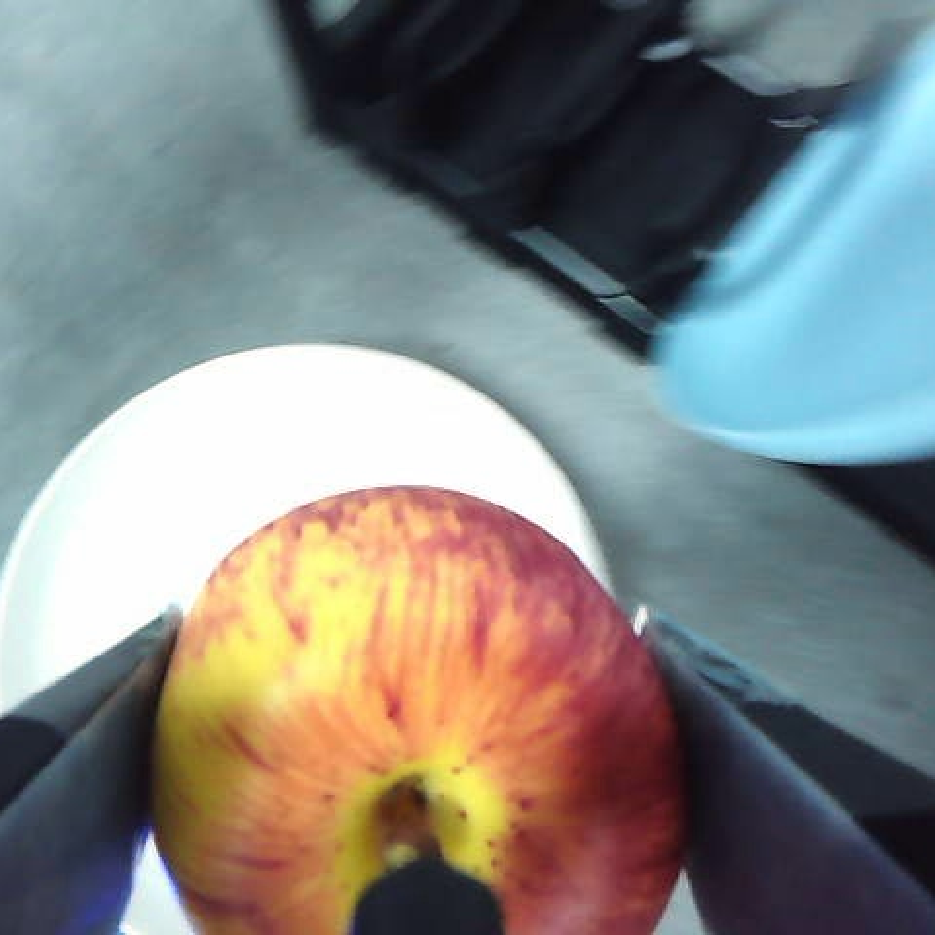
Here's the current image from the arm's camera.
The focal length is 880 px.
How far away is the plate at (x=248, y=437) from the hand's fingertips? roughly 198 mm
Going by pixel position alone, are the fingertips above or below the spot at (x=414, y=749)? The fingertips appear above the spot at (x=414, y=749) in the picture.
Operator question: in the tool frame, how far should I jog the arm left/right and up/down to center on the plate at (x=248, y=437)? It's 59 mm left and 34 mm down.
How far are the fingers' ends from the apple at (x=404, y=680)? 38 mm away.
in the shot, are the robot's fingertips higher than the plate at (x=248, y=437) No.
